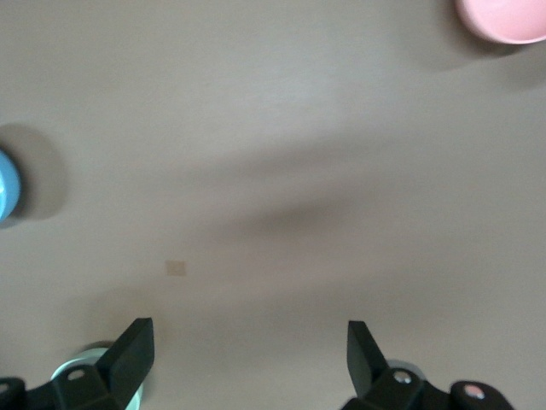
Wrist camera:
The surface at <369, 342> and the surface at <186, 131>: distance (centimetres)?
37.8
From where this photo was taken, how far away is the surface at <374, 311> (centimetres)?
48.9
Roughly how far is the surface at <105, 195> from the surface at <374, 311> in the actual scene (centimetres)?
42.4
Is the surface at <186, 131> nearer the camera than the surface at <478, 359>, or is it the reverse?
surface at <186, 131>
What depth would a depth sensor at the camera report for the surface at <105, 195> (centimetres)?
46.2
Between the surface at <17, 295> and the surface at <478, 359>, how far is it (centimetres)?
72.0
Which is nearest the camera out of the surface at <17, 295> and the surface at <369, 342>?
surface at <369, 342>
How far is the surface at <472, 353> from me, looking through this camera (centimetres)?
50.0
